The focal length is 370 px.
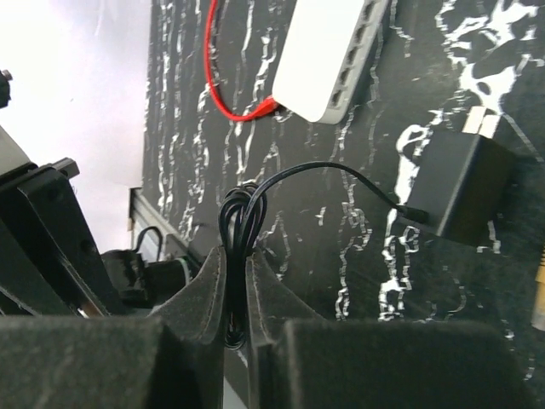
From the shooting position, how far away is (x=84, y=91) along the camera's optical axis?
2.152ft

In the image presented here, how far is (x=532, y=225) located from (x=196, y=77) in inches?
16.87

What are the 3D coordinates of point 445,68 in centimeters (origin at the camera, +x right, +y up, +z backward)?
(10.1, 8.0, -22.5)

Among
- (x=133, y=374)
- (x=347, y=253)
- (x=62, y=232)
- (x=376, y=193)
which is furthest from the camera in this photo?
(x=347, y=253)

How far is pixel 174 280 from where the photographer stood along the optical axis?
1.611 ft

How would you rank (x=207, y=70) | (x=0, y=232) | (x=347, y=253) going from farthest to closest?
(x=207, y=70), (x=347, y=253), (x=0, y=232)

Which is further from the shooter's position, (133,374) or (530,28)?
(530,28)

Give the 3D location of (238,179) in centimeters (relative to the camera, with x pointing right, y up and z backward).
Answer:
(-4.0, 2.9, -42.1)

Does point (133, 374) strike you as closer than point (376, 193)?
Yes

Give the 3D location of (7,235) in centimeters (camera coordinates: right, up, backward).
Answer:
(-12.6, -1.5, -16.5)

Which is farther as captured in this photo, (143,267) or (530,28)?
(143,267)

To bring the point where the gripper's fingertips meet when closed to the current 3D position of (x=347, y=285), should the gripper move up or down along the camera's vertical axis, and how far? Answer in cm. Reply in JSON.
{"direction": "down", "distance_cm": 4.4}

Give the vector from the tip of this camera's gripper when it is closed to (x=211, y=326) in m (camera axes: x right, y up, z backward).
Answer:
(0.007, -0.008, 0.068)

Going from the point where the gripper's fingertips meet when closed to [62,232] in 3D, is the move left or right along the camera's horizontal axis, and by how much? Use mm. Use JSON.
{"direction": "left", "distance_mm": 89}

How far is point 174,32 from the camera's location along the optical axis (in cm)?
55.9

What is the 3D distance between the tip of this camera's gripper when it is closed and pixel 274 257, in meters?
0.225

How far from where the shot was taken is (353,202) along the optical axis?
285 millimetres

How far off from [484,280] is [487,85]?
0.348ft

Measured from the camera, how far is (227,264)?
129 mm

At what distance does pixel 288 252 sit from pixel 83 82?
540mm

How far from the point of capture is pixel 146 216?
0.713 m

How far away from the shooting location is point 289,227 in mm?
349

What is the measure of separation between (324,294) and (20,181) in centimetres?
23.6

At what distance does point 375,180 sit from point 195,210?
309 mm

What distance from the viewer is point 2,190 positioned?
0.554ft

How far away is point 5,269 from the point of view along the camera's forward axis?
0.165 meters

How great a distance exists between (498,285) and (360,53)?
0.172 m
